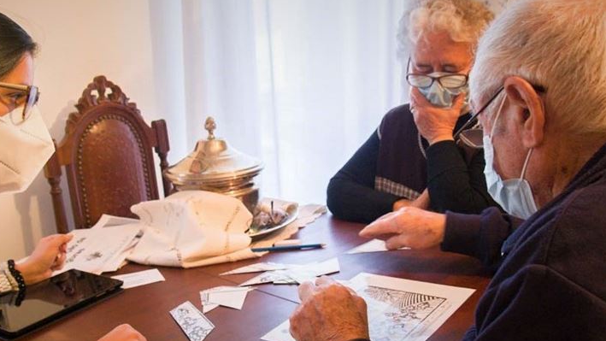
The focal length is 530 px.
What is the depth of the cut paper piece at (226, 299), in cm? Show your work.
Edge pixels: (199, 295), (253, 290)
Actual size ~ 11.3 cm
Apparent size = sqrt((253 - 199)**2 + (295 - 290)**2) = 54 px
Distance = focal length * actual size / apparent size = 530 * 11.3 / 54 = 110.9 cm
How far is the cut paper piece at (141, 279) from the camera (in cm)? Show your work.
Edge pixels: (112, 278), (158, 269)
Actual size ~ 11.1 cm
Apparent size = sqrt((158 - 112)**2 + (278 - 269)**2) = 47 px
Distance = focal length * actual size / apparent size = 530 * 11.1 / 47 = 125.2 cm
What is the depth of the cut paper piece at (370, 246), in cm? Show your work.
Edge pixels: (346, 252), (388, 249)
Actual size ~ 10.8 cm
Apparent size = sqrt((388 - 346)**2 + (252 - 249)**2) = 42 px
Distance = focal length * actual size / apparent size = 530 * 10.8 / 42 = 136.3 cm
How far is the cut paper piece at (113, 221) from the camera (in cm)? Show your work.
Edge pixels: (97, 221), (140, 221)
Actual size ~ 13.7 cm
Apparent size = 140 - 97 = 43 px
Distance = focal length * actual size / apparent size = 530 * 13.7 / 43 = 168.9 cm
